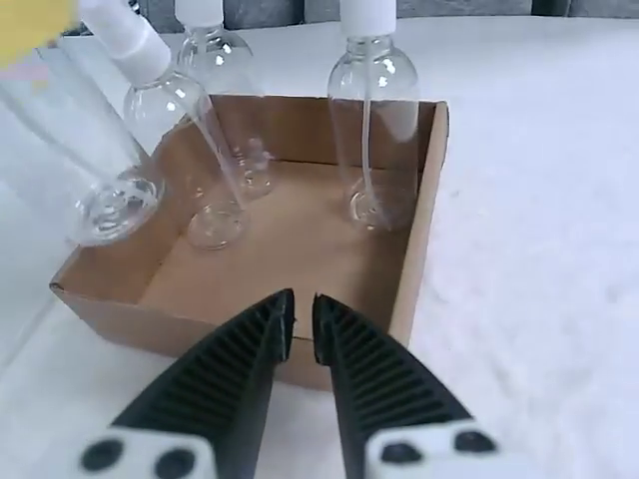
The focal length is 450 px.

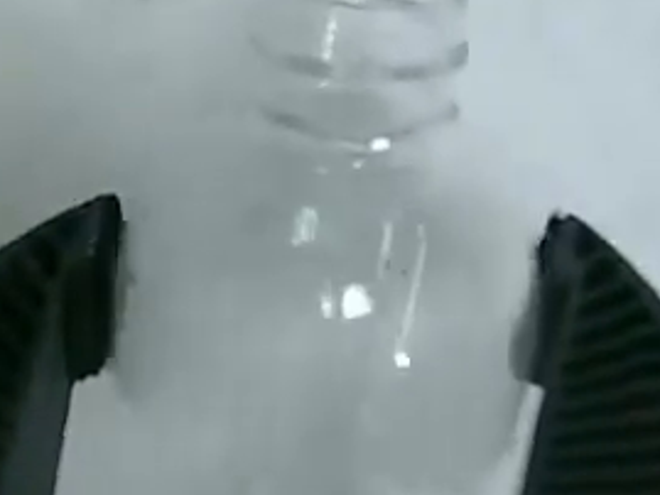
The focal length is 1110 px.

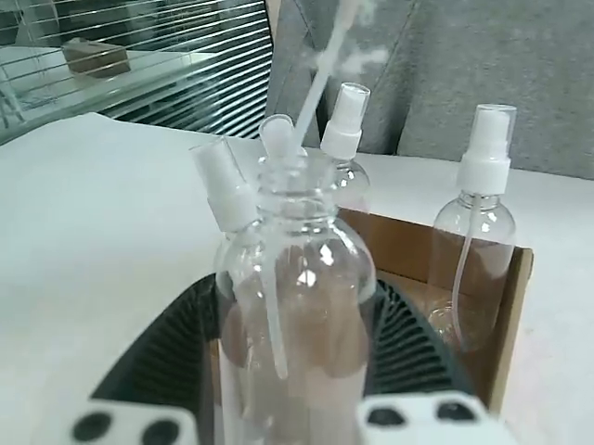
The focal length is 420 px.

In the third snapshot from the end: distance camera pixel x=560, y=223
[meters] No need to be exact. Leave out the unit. 0.26
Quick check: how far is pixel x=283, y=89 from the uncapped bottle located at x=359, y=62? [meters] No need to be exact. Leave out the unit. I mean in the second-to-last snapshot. 0.01
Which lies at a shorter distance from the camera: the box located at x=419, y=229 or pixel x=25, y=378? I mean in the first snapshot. box located at x=419, y=229
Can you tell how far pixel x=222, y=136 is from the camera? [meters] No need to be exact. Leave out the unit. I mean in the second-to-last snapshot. 0.14
